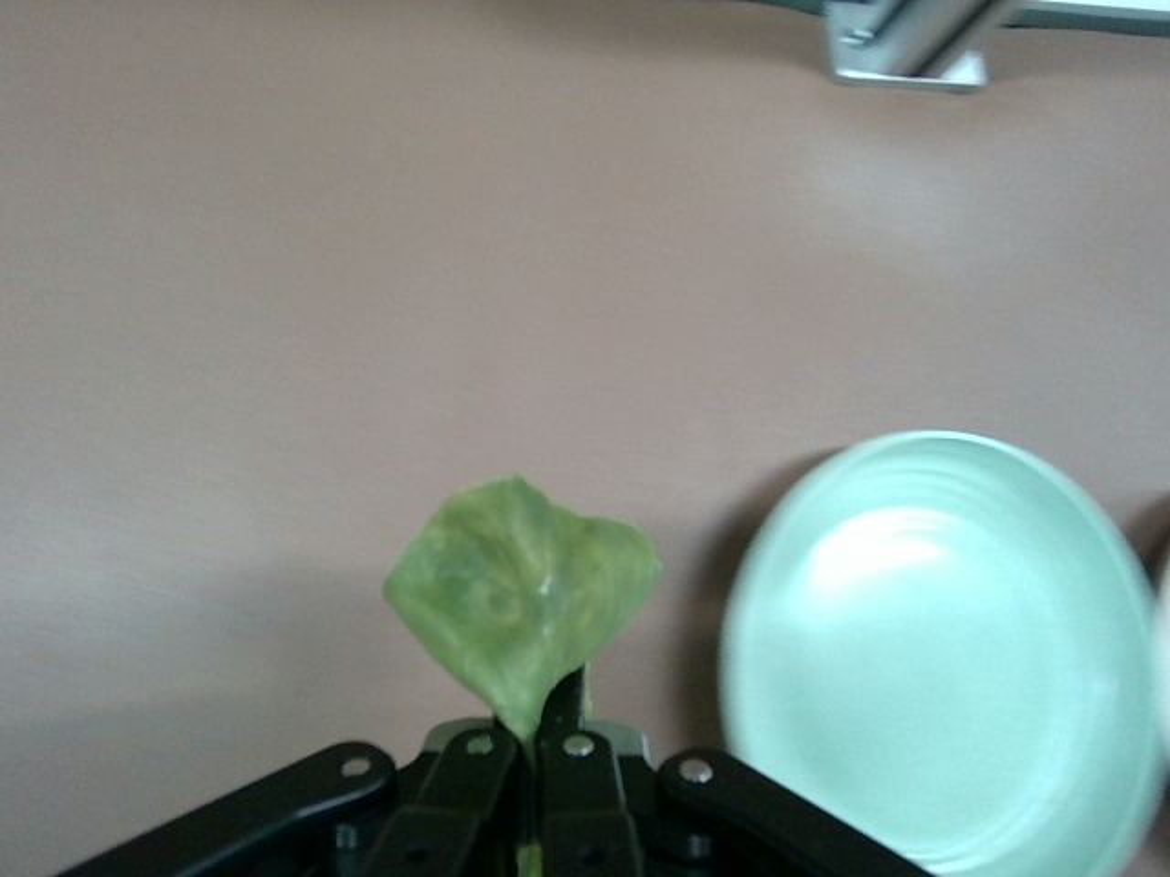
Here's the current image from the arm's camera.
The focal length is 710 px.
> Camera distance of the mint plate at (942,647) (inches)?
11.9 in
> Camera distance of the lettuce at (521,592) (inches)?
5.4 in
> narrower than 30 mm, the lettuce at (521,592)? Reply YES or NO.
NO
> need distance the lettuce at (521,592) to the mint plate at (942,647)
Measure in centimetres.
23.9 cm
